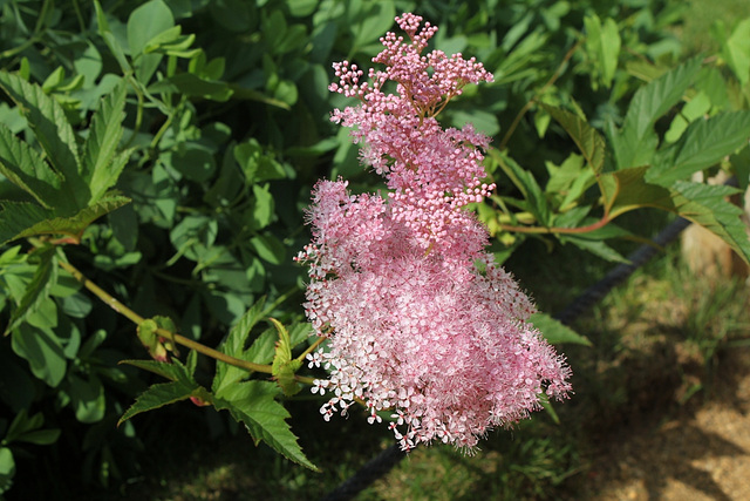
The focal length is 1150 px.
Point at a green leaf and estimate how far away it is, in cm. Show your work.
Pixel: (104, 143)
Endpoints: (94, 201), (121, 82)
Apparent size = √((121 − 94)² + (201 − 82)²) = 122 px
Actual size ≈ 6.2 cm
Distance from the camera = focal length × actual size / apparent size = 1150 × 6.2 / 122 = 58.4 cm
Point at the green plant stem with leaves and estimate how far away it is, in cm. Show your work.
Pixel: (176, 336)
Endpoints: (61, 265), (312, 383)
Apparent size = √((312 − 61)² + (383 − 265)²) = 277 px
Actual size ≈ 13.8 cm
Distance from the camera = focal length × actual size / apparent size = 1150 × 13.8 / 277 = 57.3 cm
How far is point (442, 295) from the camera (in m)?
0.466
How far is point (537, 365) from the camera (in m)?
0.477
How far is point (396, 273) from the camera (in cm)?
47.3
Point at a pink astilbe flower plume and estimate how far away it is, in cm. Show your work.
Pixel: (421, 264)
Endpoints: (396, 18), (445, 440)
Apparent size = √((445 − 396)² + (440 − 18)²) = 425 px
Actual size ≈ 17.4 cm
Distance from the camera = focal length × actual size / apparent size = 1150 × 17.4 / 425 = 47.1 cm
